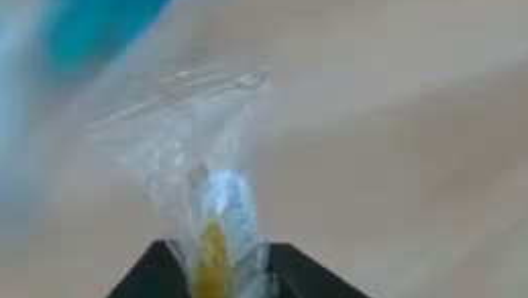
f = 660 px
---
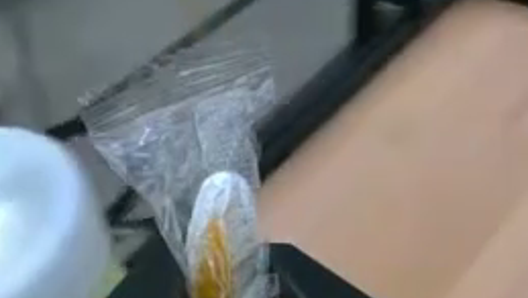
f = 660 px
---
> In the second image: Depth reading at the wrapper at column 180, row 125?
9.5cm.
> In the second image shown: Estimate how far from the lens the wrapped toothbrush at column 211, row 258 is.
9.0cm.
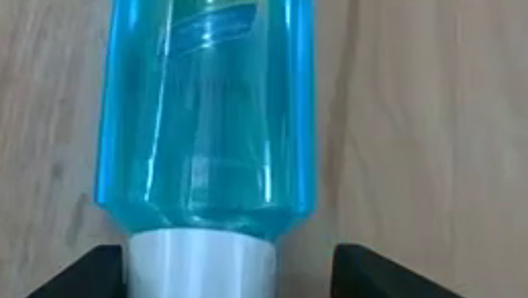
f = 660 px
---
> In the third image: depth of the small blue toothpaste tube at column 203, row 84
10.4cm.
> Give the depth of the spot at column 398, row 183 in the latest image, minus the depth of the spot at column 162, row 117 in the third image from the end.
-12.1cm.
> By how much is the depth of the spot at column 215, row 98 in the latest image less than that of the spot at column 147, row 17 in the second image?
228.3cm.
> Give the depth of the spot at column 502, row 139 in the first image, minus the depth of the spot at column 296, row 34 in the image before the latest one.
-191.8cm.
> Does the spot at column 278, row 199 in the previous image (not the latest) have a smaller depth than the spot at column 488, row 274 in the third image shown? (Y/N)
N.
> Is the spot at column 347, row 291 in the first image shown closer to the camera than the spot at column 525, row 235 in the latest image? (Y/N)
Y.
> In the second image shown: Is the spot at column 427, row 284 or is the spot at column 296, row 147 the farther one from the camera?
The spot at column 296, row 147.
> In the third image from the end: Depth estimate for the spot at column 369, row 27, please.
31.1cm.
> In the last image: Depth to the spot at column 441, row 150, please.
13.4cm.
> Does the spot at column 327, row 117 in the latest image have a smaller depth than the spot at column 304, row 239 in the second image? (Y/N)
Y.
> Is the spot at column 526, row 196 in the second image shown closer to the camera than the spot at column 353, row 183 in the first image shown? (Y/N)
N.
